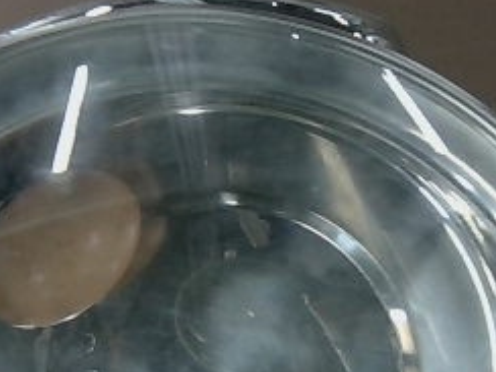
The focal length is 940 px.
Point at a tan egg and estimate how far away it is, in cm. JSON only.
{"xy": [57, 249], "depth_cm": 29.1}
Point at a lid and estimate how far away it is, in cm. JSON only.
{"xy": [206, 202], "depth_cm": 31.6}
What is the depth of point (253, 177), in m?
0.310
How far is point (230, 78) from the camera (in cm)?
23.9
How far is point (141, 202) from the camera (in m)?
0.299
